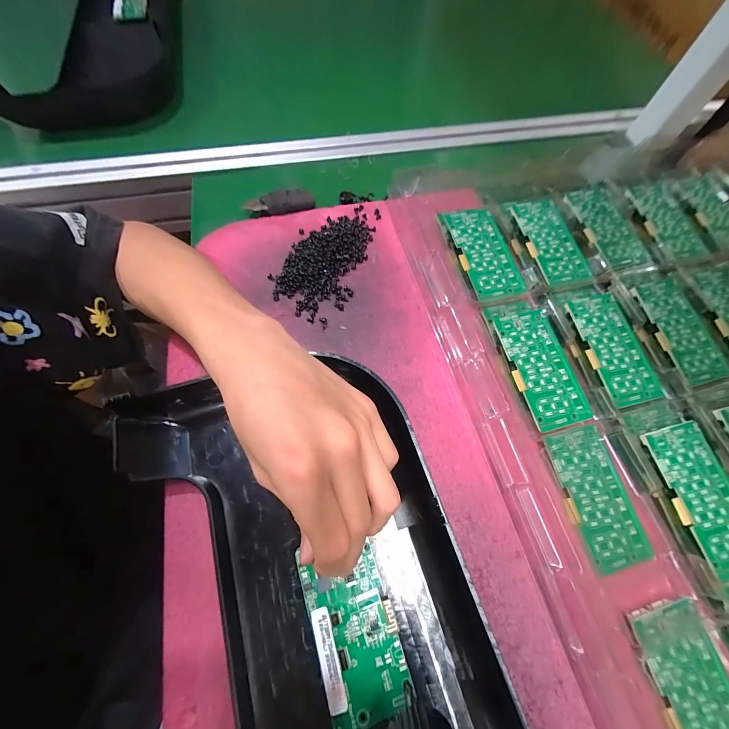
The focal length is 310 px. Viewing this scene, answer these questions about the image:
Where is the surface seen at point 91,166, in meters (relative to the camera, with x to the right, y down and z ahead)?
(-0.311, -0.226, 0.359)

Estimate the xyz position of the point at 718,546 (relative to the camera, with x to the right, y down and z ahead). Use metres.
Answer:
(0.234, 0.120, 0.208)

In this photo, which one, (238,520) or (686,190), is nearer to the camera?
(238,520)

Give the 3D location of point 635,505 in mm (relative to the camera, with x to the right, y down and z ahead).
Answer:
(196, 102, 227)

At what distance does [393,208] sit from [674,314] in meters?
0.277

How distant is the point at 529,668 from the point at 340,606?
0.122 m

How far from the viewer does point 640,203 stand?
1.078 feet

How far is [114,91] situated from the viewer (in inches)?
15.96

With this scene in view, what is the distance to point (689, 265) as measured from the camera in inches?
11.96

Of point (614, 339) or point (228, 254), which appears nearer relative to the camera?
point (614, 339)

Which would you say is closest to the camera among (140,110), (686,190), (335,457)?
(335,457)

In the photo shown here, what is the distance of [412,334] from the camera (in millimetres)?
278

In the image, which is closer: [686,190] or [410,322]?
[410,322]

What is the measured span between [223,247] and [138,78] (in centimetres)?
33.3

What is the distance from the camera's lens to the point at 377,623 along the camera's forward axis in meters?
0.191

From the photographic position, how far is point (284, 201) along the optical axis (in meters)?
0.323

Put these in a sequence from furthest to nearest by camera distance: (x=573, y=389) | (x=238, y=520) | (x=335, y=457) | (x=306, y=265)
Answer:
(x=306, y=265) > (x=573, y=389) > (x=238, y=520) > (x=335, y=457)

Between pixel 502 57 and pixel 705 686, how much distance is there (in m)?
1.300

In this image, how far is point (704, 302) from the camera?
0.285m

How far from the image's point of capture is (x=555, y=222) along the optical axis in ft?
1.012

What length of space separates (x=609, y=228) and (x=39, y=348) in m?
0.505

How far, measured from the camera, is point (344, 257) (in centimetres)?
30.4

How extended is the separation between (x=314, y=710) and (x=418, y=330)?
258 millimetres
